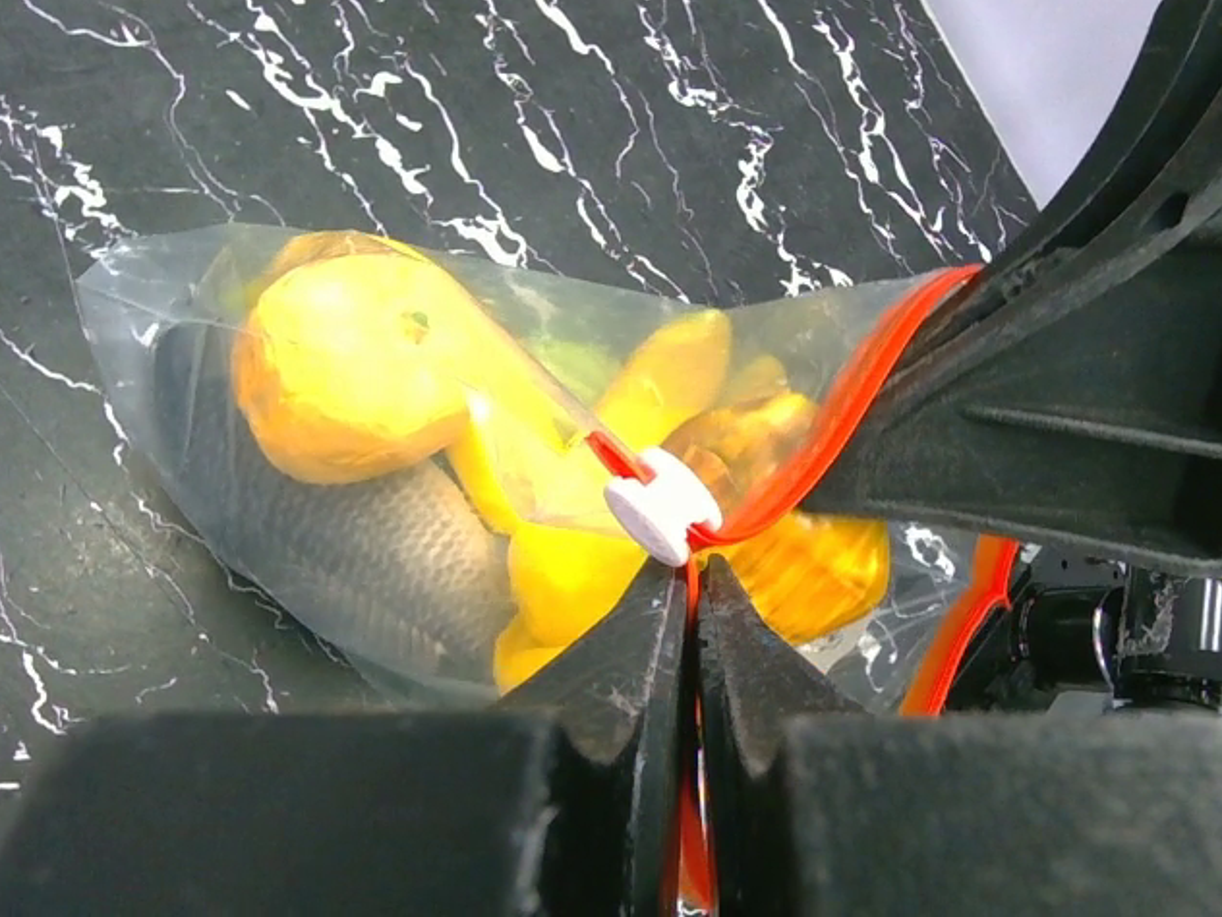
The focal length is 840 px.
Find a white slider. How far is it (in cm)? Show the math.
Position in the image: (658, 509)
Endpoints: (632, 537), (695, 474)
Apparent span = sqrt((695 - 632)^2 + (537 - 474)^2) = 89 px
Real span: about 1.5 cm
Distance = focal length * real span / apparent span = 840 * 1.5 / 89 = 14.2 cm
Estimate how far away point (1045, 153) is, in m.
0.62
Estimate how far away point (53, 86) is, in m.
0.31
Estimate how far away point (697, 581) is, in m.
0.12
